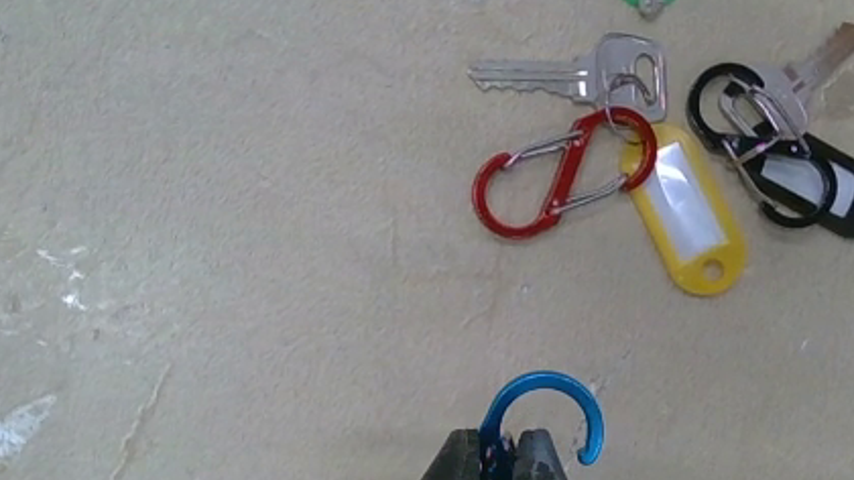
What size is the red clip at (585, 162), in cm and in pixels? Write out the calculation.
True size ~ 5.1 cm
Opposite edges: (479, 212), (652, 131)
Size in pixels = sqrt((652 - 479)**2 + (212 - 131)**2) = 191 px
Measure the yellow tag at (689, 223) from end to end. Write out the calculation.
True size ~ 4.1 cm
Opposite edges: (657, 153), (721, 291)
Size in pixels = sqrt((721 - 657)**2 + (291 - 153)**2) = 152 px
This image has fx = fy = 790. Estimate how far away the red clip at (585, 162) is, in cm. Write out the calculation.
Distance = focal length * true size / size in pixels = 790 * 5.1 / 191 = 21.1 cm
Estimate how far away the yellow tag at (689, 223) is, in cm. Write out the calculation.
Distance = focal length * true size / size in pixels = 790 * 4.1 / 152 = 21.3 cm
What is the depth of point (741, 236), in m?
0.218
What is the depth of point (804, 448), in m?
0.227
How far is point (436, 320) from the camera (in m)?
0.202
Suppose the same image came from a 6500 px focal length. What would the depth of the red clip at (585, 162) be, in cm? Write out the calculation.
Distance = focal length * true size / size in pixels = 6500 * 5.1 / 191 = 173.6 cm
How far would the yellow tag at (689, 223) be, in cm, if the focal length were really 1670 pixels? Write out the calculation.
Distance = focal length * true size / size in pixels = 1670 * 4.1 / 152 = 45.0 cm
